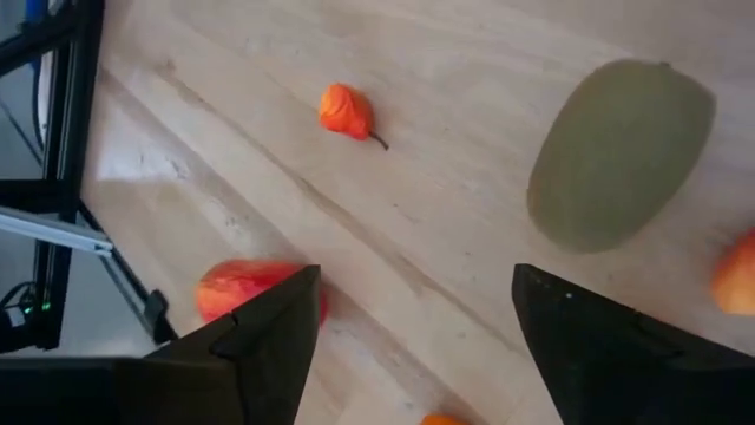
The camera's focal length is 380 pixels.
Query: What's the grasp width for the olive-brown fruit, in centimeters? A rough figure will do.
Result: 5
